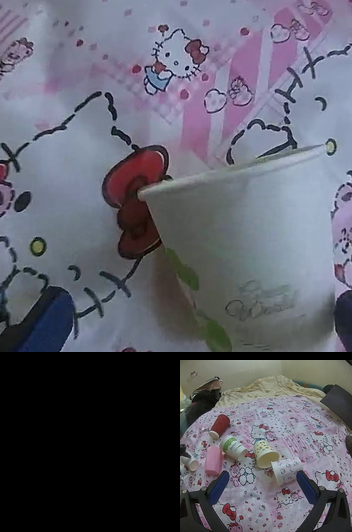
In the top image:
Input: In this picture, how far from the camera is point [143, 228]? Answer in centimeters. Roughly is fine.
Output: 14 centimeters
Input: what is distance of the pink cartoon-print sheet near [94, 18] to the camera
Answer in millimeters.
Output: 146 millimeters
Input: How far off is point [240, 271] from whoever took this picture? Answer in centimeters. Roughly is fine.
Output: 9 centimeters
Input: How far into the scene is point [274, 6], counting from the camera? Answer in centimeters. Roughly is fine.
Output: 17 centimeters
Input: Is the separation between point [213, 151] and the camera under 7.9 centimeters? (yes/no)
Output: no
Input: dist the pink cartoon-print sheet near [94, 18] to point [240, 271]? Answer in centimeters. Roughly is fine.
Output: 13 centimeters
